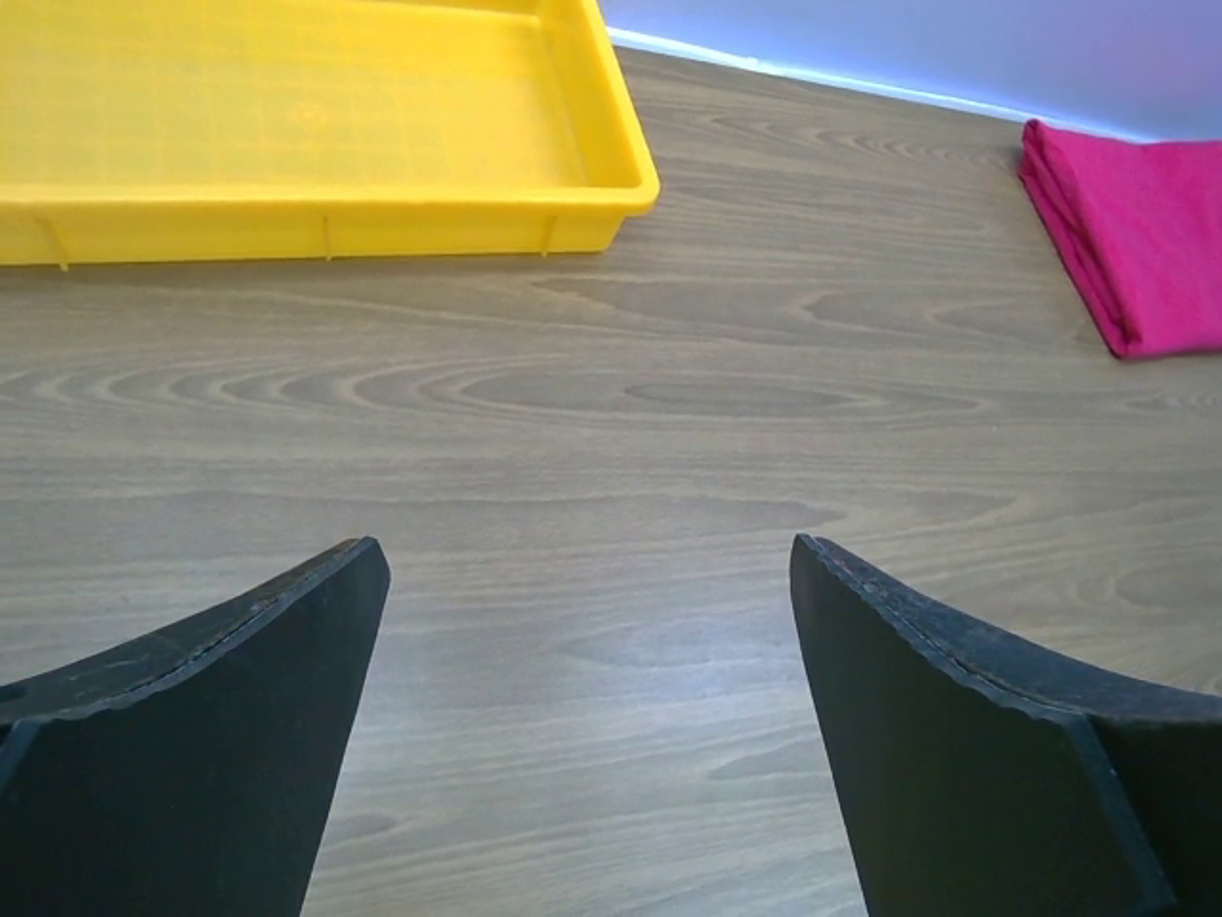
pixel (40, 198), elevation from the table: 63 millimeters
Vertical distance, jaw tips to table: 227 millimeters
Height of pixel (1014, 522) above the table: 0 millimeters
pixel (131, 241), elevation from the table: 26 millimeters
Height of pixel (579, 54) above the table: 40 millimeters
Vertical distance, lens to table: 365 millimeters
